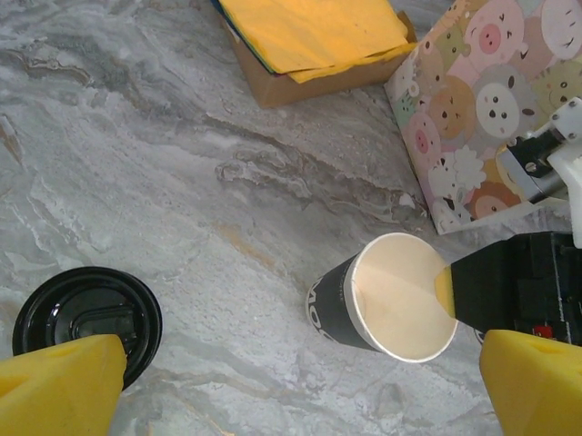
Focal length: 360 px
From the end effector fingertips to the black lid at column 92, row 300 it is 24.0 centimetres.
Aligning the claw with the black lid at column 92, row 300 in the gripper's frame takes 15.9 centimetres left and 10.2 centimetres down.
